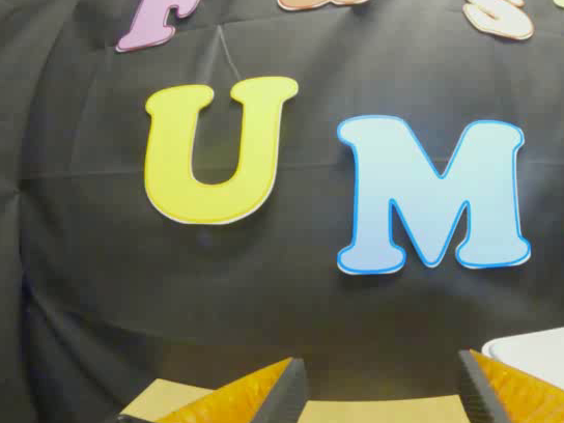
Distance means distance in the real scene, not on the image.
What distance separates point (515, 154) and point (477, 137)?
7.9 centimetres

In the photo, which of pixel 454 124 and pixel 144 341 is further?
pixel 144 341

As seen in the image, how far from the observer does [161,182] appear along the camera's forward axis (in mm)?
602

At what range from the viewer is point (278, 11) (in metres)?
0.547

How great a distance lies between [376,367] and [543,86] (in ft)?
2.252

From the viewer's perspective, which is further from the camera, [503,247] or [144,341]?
[144,341]

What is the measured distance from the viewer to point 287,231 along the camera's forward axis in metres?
0.554

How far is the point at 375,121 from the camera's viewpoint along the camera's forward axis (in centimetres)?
50.7

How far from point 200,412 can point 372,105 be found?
0.530m

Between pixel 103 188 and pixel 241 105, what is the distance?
0.362m

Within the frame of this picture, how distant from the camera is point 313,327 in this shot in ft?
1.829

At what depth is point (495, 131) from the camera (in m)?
0.458

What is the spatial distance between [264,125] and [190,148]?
0.486 feet

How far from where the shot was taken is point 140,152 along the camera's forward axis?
618 mm

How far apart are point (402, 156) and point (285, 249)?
26.1cm

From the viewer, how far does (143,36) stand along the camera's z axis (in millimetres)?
623

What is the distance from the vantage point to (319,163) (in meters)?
0.535

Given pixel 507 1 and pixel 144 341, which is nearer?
pixel 507 1

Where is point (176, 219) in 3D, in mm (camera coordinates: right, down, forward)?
(-197, 16, 595)

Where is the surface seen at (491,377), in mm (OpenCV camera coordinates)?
(72, 72, 89)

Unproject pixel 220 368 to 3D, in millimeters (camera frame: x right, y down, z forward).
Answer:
(-149, 358, 612)
